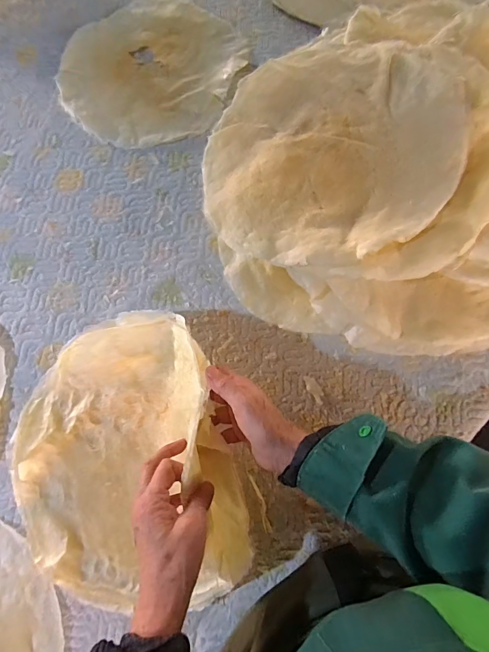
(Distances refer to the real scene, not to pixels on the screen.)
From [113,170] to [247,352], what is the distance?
0.408 m

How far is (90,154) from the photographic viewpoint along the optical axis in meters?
0.658

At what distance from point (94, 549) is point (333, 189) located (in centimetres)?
57.6

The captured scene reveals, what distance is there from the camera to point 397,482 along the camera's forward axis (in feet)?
0.972

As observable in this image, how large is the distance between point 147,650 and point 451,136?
24.46 inches

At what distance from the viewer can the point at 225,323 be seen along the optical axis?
0.560 meters

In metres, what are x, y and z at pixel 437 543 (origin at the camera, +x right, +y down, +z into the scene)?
(0.150, 0.170, 0.285)

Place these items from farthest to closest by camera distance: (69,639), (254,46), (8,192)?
(254,46) > (8,192) > (69,639)

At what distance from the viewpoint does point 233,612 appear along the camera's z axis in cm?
46.1

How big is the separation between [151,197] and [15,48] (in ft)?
1.538

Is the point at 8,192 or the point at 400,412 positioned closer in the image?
the point at 400,412

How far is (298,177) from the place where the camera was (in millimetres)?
511

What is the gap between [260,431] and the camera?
34.3 centimetres

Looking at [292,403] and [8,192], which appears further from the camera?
[8,192]

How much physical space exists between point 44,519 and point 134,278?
0.359 meters

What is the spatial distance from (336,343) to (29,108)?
722 millimetres

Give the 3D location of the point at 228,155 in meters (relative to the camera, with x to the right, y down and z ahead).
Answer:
(-0.025, -0.267, 0.572)

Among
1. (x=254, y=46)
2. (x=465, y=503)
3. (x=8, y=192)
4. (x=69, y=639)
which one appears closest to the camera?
(x=465, y=503)

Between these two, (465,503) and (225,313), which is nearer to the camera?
(465,503)

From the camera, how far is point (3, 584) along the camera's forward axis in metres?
0.469

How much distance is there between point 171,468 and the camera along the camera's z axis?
352 mm

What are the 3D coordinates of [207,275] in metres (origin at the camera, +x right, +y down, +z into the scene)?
(-0.059, -0.080, 0.583)

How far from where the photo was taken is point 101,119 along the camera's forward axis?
680mm
